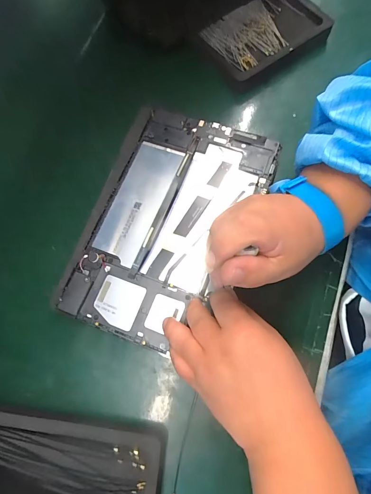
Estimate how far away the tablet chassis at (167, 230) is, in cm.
28.9
